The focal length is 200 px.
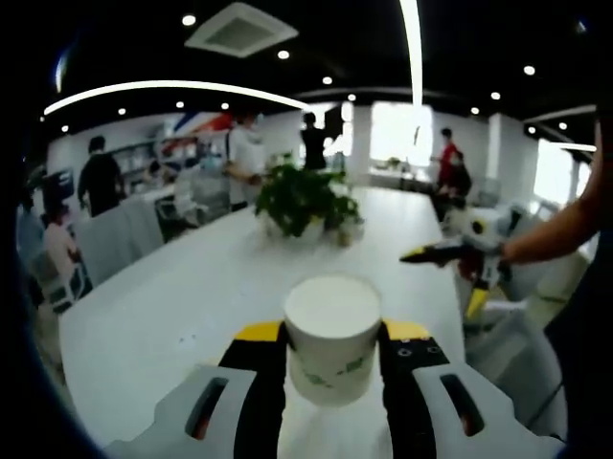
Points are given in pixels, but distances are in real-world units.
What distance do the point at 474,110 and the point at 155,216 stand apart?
653.4cm

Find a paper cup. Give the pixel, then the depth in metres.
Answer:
[331, 335], 0.082 metres

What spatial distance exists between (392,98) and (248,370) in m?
5.64

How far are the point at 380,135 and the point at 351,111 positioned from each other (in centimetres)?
105.2

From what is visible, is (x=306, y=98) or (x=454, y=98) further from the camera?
(x=306, y=98)

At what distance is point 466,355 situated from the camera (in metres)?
0.32

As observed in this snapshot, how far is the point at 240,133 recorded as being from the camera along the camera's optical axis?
4.037ft

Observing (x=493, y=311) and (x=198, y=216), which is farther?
(x=198, y=216)

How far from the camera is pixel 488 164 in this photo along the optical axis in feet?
11.85

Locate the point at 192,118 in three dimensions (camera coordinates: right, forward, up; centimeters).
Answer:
(-338.9, 367.4, 296.3)

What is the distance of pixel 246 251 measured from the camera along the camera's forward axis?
749 mm

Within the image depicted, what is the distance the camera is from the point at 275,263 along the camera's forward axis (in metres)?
0.67

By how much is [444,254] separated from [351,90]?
4.84 metres

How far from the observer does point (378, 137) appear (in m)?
4.67

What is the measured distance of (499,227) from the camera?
0.770ft

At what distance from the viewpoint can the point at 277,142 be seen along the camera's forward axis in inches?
212.38

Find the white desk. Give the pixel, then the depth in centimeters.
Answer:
(191, 296), 48.2 centimeters

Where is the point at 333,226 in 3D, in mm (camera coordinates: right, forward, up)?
(29, 816, 37)

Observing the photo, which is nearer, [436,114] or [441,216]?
[441,216]
